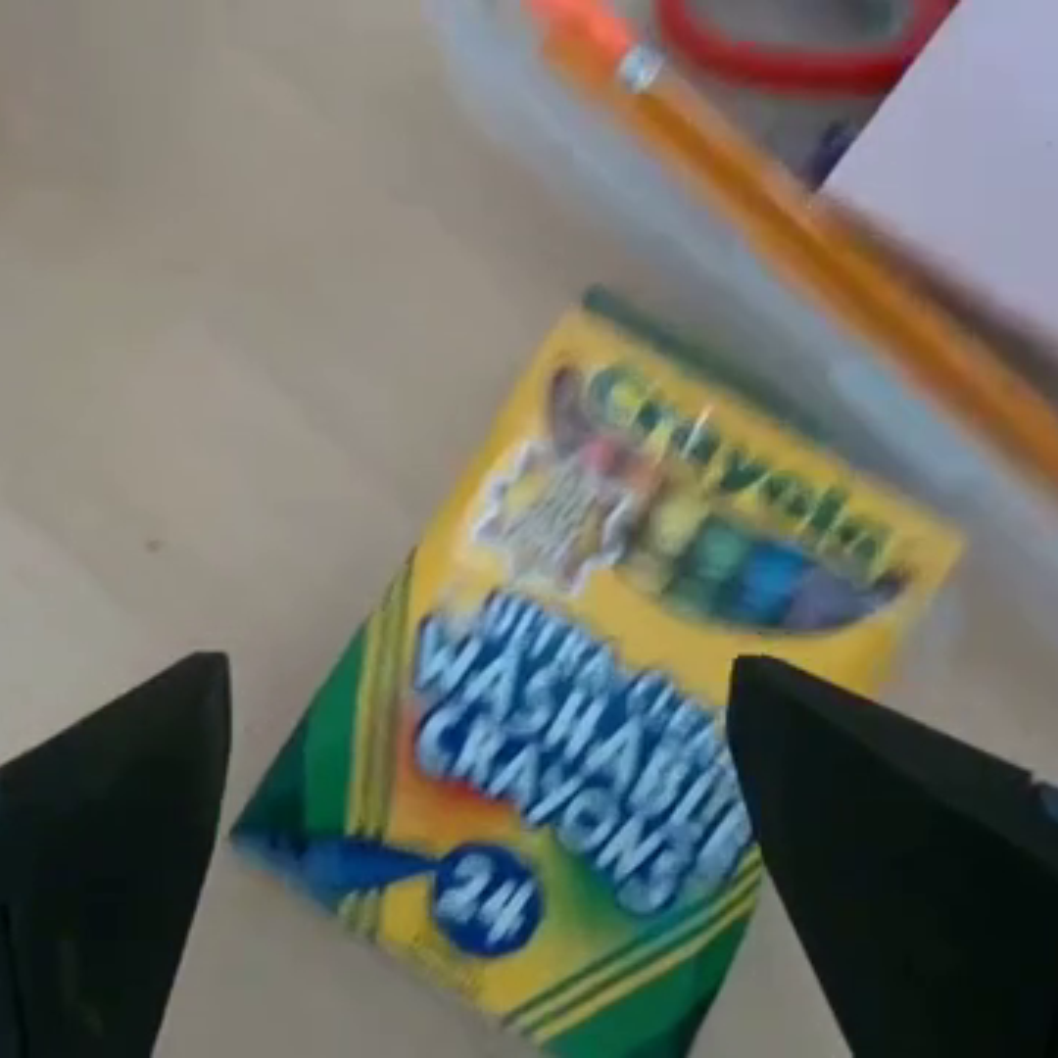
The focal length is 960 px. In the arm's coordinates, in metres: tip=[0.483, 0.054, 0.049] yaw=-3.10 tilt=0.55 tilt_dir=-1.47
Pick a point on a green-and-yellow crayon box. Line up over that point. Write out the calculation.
Green-and-yellow crayon box: at (615, 736)
Spot straight below the gripper: (490, 700)
Offset right in the picture ≈ 0.019 m
Offset up in the picture ≈ -0.006 m
Picture right, in the arm's axes = (cos(yaw), sin(yaw)) = (cos(-3.10), sin(-3.10)) = (-0.999, -0.042)
Picture up, in the arm's axes = (-sin(yaw), cos(yaw)) = (0.042, -0.999)
Move = offset right × picture right + offset up × picture up = 0.019 × (-0.999, -0.042) + (-0.006) × (0.042, -0.999) = (-0.019, 0.005) m
Goal = tip + move = (0.483, 0.054) + (-0.019, 0.005) = (0.464, 0.059) m
Distance to move = √((-0.019)² + 0.005²) = 0.01965 m
Already lined up (within 0.02 m)? 0.01965 < 0.02, so yes
